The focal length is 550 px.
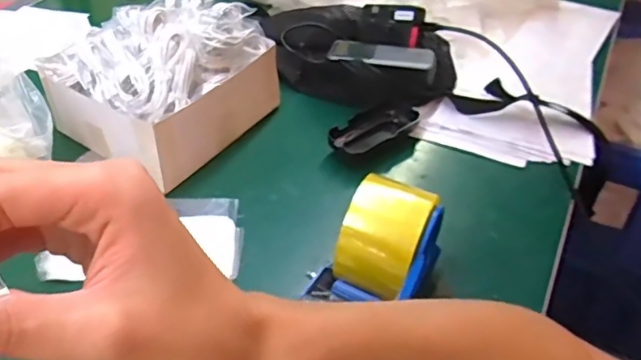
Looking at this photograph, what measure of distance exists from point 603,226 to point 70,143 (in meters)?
1.073

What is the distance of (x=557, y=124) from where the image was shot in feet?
2.178

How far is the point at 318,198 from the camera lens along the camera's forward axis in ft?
1.914

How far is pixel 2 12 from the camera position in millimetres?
870

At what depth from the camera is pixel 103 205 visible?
0.565 feet

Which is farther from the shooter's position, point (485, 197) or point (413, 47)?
point (413, 47)

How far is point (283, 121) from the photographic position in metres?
0.680

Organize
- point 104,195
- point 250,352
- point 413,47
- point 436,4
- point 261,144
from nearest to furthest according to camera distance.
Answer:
point 104,195 < point 250,352 < point 261,144 < point 413,47 < point 436,4

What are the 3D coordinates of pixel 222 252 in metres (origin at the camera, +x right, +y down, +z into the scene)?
(-0.093, 0.068, 0.516)

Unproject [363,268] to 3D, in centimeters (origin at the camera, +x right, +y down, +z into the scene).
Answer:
(3.1, 6.8, 45.3)

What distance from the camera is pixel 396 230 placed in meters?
0.439

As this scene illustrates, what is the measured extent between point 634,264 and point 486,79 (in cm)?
78.0

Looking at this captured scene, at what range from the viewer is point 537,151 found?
0.641 metres

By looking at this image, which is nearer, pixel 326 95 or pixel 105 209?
pixel 105 209

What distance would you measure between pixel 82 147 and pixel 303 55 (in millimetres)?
311

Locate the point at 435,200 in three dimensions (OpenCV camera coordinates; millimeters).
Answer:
(88, 15, 457)

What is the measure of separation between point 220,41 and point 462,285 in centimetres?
33.4

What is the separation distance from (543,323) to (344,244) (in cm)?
14.7

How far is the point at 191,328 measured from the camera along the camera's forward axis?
184 mm

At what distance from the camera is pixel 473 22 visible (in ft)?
2.698

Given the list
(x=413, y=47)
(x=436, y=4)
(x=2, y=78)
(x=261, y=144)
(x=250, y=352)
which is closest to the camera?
(x=250, y=352)

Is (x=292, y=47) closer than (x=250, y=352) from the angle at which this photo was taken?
No

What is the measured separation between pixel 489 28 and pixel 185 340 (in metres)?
0.754
